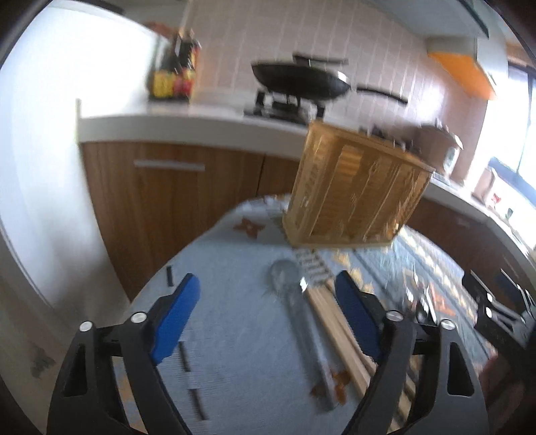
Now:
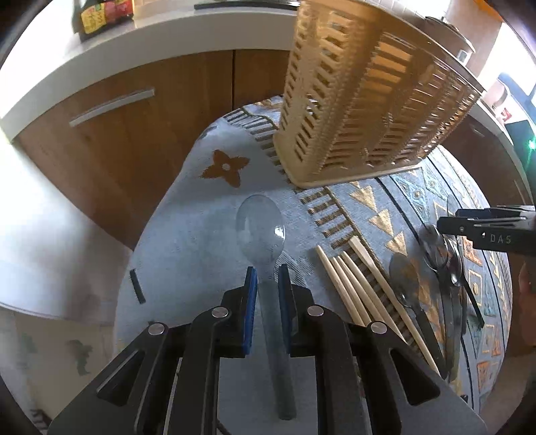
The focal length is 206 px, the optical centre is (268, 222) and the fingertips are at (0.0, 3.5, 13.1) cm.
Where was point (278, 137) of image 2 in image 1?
[286, 216]
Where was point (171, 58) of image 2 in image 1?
[223, 148]
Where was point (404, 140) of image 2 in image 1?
[369, 218]
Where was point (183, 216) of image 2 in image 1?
[215, 247]
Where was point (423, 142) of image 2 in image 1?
[386, 222]
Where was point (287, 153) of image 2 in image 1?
[290, 224]
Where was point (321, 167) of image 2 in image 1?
[310, 234]
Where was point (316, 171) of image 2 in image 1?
[307, 236]
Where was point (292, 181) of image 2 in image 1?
[291, 242]
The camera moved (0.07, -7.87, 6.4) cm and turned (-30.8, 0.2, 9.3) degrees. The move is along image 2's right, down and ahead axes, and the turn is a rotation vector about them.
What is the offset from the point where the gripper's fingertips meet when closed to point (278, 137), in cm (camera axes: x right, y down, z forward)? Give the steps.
Match in image 1: (286, 216)
Lens distortion: too large to triangulate
Depth ~ 17.5 cm
Right of the camera ~ 1.0 cm
Down from the camera ~ -7.7 cm
From the fingertips = (right, down, depth) - fingertips = (1.0, -7.7, 17.5) - (0.0, 3.5, 13.1) = (1.0, -11.2, 4.4) cm
If I closed now, would that point be between the fingertips? no
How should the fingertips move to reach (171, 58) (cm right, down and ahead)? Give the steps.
Match in image 1: (223, 148)
Lens distortion: too large to triangulate
Depth ~ 16.1 cm
Right of the camera ~ -11.2 cm
Down from the camera ~ -18.9 cm
From the fingertips = (right, down, depth) - fingertips = (-11.2, -18.9, 16.1) - (0.0, 3.5, 13.1) = (-11.2, -22.4, 3.0) cm
If I closed now, would that point be between the fingertips? no
